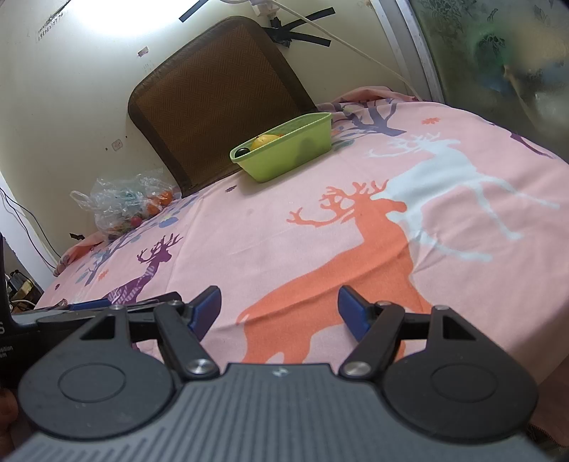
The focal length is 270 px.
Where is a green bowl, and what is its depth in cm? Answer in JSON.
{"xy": [307, 135], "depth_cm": 37.0}
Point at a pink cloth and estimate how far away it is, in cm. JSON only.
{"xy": [465, 226], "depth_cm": 15.8}
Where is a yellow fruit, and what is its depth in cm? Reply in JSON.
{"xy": [261, 140], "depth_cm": 39.5}
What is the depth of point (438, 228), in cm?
17.0
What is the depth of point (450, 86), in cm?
44.6
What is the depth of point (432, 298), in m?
0.137
